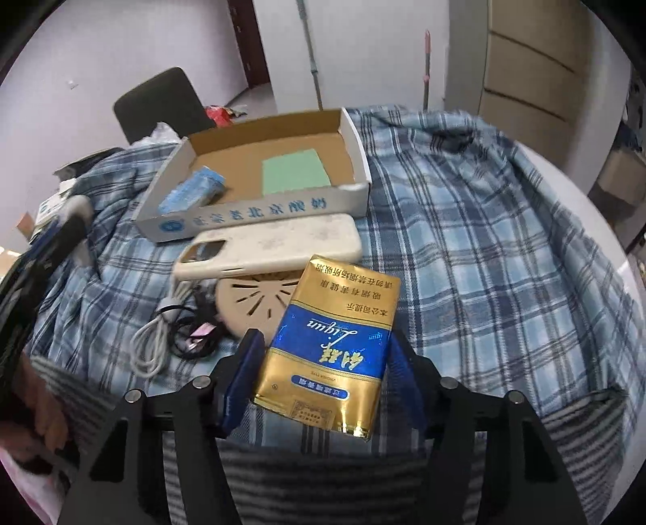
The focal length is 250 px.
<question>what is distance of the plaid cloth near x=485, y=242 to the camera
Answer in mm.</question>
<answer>193 millimeters</answer>
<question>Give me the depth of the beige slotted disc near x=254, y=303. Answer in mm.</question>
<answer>163 millimeters</answer>
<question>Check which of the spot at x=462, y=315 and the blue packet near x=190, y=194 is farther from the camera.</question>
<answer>the blue packet near x=190, y=194</answer>
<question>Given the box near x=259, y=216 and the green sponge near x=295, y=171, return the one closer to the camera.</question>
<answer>the box</answer>
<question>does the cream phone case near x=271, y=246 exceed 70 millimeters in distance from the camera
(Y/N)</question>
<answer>Y</answer>
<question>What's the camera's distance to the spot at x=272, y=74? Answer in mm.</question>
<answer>1013 millimeters</answer>
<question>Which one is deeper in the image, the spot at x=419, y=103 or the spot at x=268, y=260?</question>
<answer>the spot at x=419, y=103</answer>
